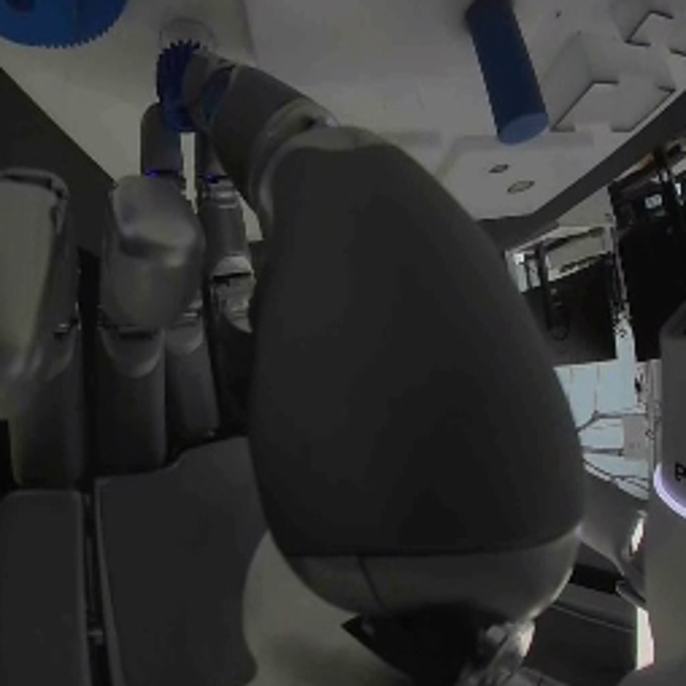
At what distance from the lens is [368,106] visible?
0.538ft

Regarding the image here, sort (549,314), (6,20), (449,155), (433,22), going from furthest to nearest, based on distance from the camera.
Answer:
1. (549,314)
2. (449,155)
3. (433,22)
4. (6,20)

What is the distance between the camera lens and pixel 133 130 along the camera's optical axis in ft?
0.493

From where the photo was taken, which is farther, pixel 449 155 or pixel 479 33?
pixel 449 155

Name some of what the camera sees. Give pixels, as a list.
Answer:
- small blue gear (182, 71)

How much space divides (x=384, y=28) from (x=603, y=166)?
0.957 ft

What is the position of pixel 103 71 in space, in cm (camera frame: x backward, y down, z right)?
(-10.8, -8.6, -9.8)

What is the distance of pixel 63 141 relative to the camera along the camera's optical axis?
0.149m

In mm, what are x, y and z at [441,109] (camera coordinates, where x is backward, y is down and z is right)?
(-174, -96, 56)

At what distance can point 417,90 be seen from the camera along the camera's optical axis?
15.6 cm

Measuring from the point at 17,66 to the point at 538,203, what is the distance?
420 mm

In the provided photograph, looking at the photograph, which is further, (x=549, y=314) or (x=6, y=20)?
(x=549, y=314)

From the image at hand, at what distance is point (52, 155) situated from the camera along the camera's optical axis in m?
0.160

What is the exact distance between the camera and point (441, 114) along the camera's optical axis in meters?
0.178

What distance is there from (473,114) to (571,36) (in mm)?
66

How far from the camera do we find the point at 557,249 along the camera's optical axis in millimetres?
1607

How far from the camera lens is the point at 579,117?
15.4 centimetres

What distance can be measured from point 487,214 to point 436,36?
10.58 inches
